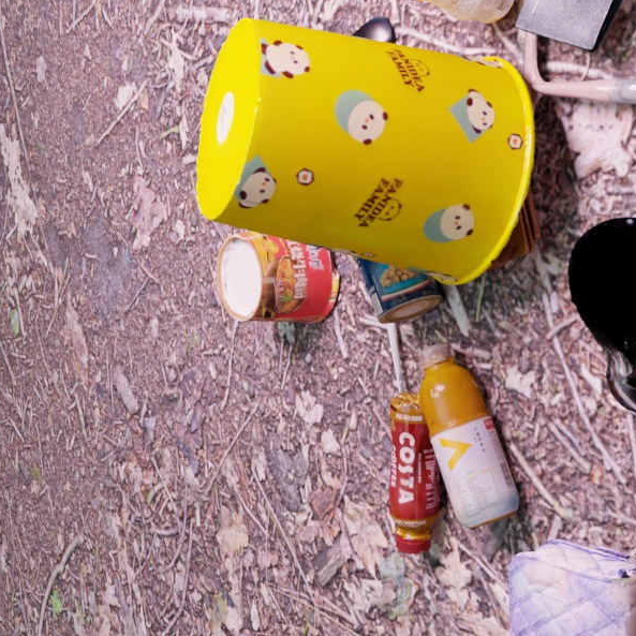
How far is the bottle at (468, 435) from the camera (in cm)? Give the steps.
Edges: (432, 345), (491, 522)
Physical size ≈ 19.4 cm
Apparent size = √((491 - 432)² + (522 - 345)²) = 187 px
Focal length ≈ 980 px
Distance from the camera = focal length · physical size / apparent size = 980 · 19.4 / 187 = 101.7 cm
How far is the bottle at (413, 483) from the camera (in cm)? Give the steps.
Edges: (414, 395), (411, 554)
Physical size ≈ 17.7 cm
Apparent size = √((414 - 411)² + (554 - 395)²) = 159 px
Distance from the camera = focal length · physical size / apparent size = 980 · 17.7 / 159 = 109.1 cm
